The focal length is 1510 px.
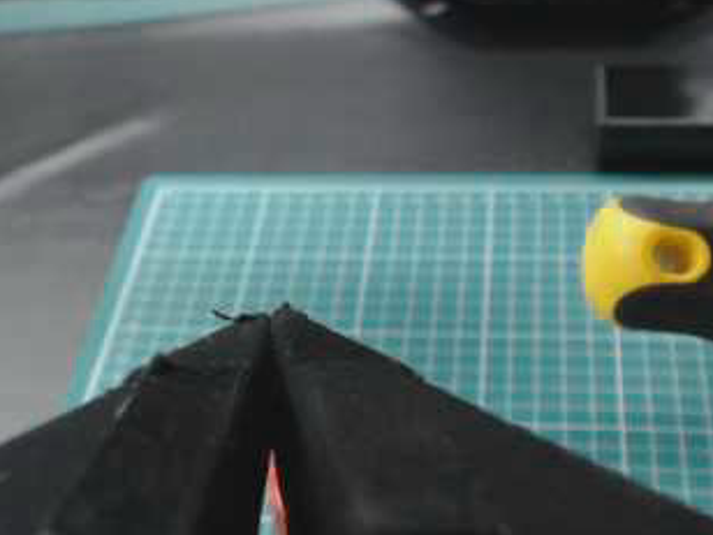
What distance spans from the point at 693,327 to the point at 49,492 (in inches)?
9.45

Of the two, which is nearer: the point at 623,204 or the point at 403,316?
the point at 623,204

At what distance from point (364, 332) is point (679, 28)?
0.254 m

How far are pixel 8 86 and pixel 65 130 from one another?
0.054m

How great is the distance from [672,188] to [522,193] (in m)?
0.060

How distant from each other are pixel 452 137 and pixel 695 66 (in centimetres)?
11.5

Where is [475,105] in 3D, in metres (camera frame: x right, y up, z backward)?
(0.053, 0.073, -0.684)

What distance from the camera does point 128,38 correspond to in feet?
2.454

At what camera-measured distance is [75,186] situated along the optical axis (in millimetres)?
651

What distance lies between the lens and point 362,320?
1.879 ft

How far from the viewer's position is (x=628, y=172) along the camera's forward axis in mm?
637

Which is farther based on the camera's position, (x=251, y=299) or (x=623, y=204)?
(x=251, y=299)

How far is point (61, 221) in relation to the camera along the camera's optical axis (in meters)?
0.632

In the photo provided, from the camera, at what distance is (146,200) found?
0.640 meters

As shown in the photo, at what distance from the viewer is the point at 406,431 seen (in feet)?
0.337

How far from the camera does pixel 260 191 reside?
2.103 ft

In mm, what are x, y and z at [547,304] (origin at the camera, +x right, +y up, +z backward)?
(72, -14, -575)

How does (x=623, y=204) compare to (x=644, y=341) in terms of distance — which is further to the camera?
(x=644, y=341)

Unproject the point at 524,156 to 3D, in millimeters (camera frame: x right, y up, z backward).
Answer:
(71, 47, -652)

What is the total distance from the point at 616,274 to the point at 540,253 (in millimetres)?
292

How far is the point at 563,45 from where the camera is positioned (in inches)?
28.28
